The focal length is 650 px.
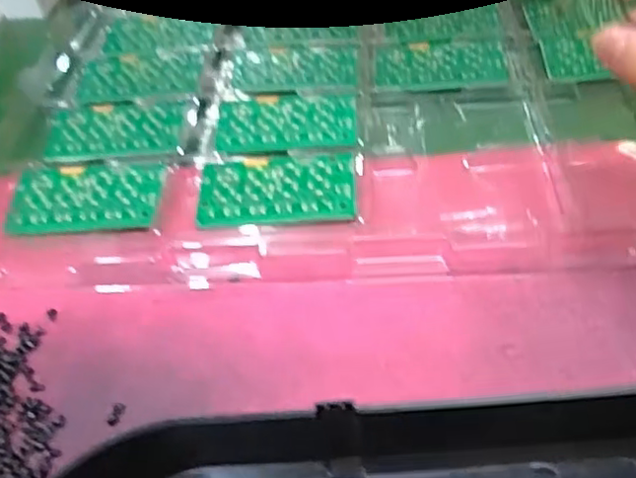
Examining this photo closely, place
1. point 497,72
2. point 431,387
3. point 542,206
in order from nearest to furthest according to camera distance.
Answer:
point 431,387
point 542,206
point 497,72

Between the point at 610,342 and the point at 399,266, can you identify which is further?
the point at 399,266

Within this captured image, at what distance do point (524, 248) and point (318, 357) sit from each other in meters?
0.13

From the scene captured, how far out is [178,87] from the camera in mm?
480

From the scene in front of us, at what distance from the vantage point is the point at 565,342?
0.31 metres

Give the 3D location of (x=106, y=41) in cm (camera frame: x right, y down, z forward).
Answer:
(-17.1, -16.0, 53.2)

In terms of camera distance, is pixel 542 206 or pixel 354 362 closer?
pixel 354 362

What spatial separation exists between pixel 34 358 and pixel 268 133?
19.7 centimetres

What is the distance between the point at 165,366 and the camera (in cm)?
31.8

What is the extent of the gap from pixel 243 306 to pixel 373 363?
3.01 inches

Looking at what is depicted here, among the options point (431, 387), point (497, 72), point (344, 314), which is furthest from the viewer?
point (497, 72)

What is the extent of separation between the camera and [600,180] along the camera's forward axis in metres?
0.38

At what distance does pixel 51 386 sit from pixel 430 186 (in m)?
0.23

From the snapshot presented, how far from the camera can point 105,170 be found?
407 mm

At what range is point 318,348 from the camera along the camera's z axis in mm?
317

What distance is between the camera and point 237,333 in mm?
328

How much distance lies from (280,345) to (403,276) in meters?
0.07

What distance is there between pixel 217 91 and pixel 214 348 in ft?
0.70

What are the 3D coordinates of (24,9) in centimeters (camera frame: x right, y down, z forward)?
(-26.4, -20.6, 59.3)

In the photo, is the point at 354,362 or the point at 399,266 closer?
the point at 354,362

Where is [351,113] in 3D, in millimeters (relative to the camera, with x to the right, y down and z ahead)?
(22, -84, 430)

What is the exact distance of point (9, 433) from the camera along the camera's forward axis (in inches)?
11.85

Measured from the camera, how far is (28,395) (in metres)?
0.31
